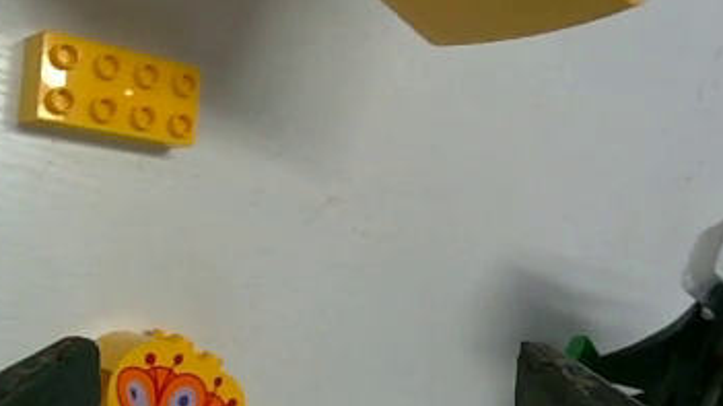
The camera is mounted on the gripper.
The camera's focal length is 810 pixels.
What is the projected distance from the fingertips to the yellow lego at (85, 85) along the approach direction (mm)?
153 mm forward.

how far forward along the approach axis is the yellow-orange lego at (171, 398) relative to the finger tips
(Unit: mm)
That'd be 75 mm.

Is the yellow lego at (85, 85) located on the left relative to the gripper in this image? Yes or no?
Yes.

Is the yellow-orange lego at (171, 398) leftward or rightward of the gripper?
Left, I think.

